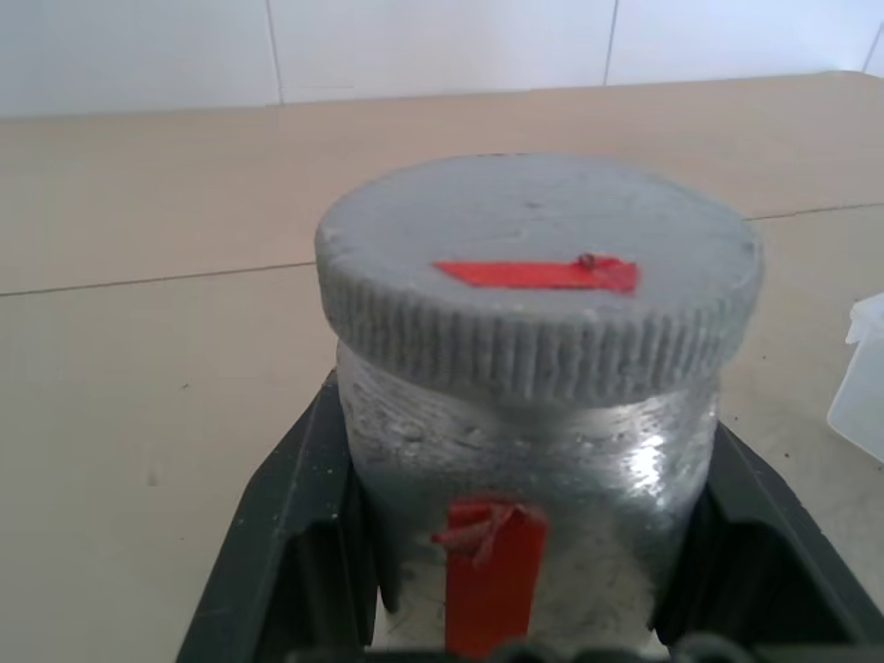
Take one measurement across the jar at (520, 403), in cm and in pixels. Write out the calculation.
Actual span ~ 4.2 cm
Endpoints: (343, 403), (714, 403)
Span in the image = 714 - 343 = 371 px
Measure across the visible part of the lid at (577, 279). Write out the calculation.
Actual span ~ 4.5 cm
Endpoints: (318, 267), (758, 289)
Span in the image = sqrt((758 - 318)**2 + (289 - 267)**2) = 441 px
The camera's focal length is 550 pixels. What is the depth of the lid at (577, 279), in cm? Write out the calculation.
Distance from the camera = focal length * actual span / span in the image = 550 * 4.5 / 441 = 5.6 cm
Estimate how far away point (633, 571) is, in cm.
6.2
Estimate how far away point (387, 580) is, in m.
0.069
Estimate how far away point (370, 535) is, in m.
0.067
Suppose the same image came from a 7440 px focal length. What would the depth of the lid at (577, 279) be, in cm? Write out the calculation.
Distance from the camera = focal length * actual span / span in the image = 7440 * 4.5 / 441 = 75.9 cm
